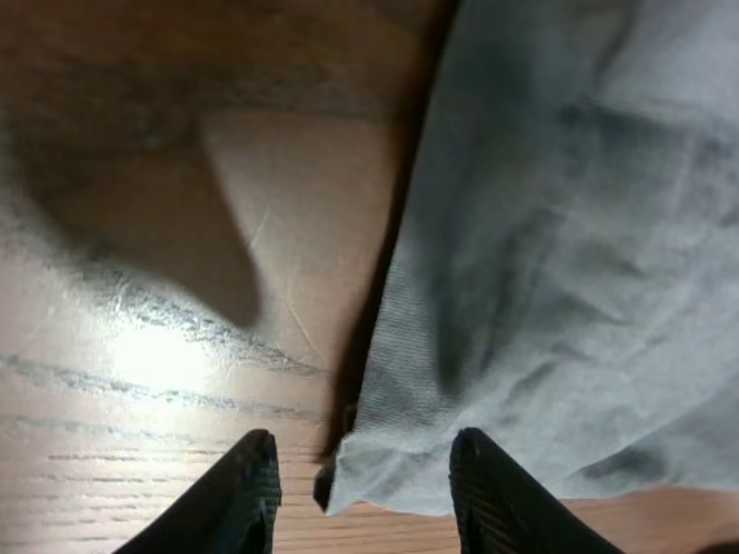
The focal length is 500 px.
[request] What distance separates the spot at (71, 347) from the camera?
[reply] The spot at (71, 347) sits about 9.6cm away.
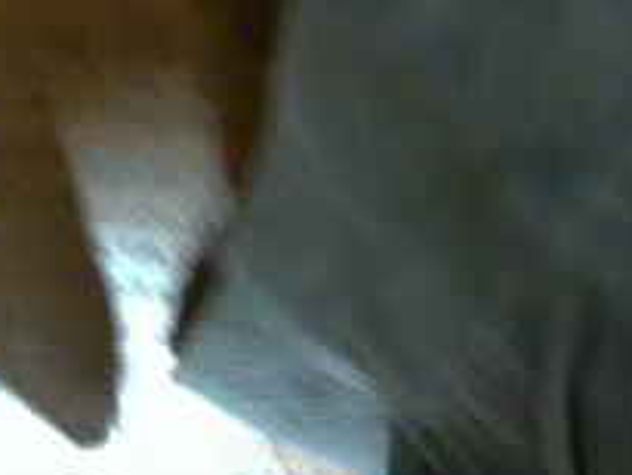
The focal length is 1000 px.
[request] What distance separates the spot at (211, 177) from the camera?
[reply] The spot at (211, 177) sits about 9.2cm away.
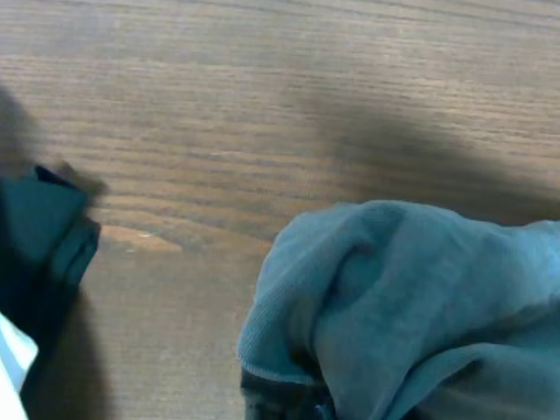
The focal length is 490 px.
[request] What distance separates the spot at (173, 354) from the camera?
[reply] The spot at (173, 354) sits about 28.9cm away.
